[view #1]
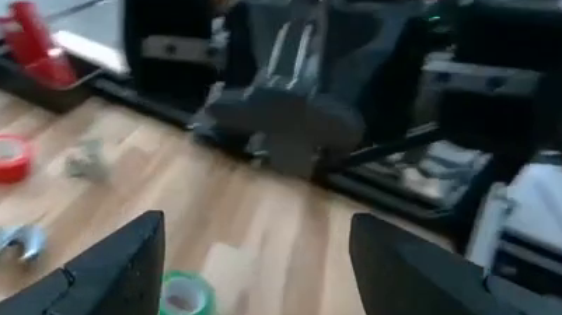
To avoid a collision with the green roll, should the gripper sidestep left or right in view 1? Right.
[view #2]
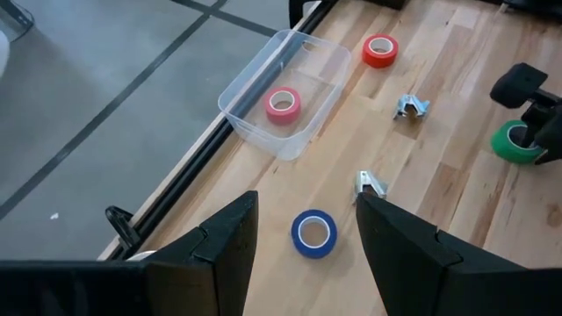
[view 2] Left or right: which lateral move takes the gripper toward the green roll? Right.
